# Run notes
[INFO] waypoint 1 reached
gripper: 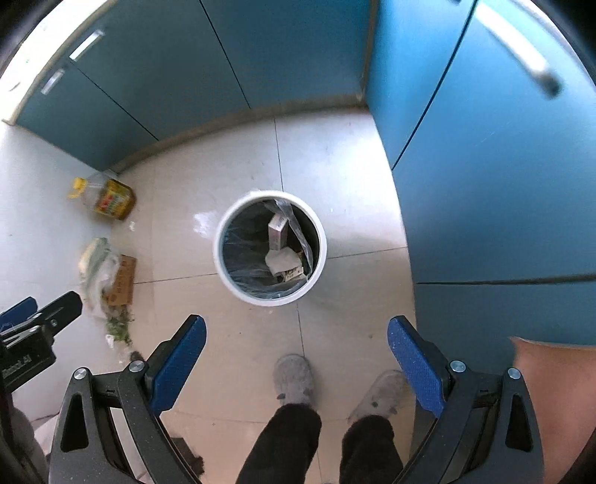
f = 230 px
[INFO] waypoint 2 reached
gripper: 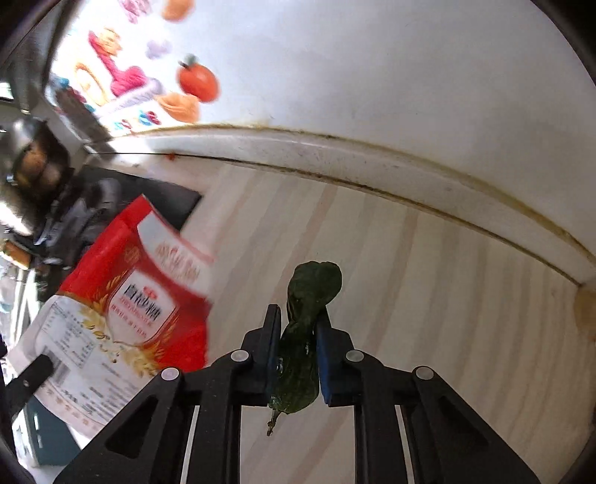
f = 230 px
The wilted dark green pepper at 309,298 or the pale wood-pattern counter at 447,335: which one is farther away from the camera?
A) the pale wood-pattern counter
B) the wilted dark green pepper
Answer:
A) the pale wood-pattern counter
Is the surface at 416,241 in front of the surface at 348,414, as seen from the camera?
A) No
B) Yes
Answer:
A) No
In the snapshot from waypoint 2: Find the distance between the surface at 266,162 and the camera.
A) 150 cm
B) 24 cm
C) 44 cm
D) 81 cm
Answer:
B) 24 cm
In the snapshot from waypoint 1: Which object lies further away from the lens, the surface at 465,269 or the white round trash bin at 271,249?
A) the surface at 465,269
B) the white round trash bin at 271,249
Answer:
B) the white round trash bin at 271,249
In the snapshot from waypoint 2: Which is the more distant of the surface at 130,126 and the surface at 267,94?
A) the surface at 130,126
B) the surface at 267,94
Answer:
A) the surface at 130,126
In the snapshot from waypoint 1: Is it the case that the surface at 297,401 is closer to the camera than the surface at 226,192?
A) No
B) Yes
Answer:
B) Yes
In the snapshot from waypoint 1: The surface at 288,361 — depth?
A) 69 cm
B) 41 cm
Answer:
A) 69 cm
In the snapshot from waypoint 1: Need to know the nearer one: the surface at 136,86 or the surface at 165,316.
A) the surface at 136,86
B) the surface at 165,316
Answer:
A) the surface at 136,86
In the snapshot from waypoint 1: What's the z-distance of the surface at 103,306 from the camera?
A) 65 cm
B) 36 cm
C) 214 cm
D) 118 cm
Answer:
A) 65 cm
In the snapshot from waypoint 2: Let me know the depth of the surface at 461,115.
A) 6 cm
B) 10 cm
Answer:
B) 10 cm
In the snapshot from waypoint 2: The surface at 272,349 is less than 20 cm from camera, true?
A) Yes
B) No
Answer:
A) Yes
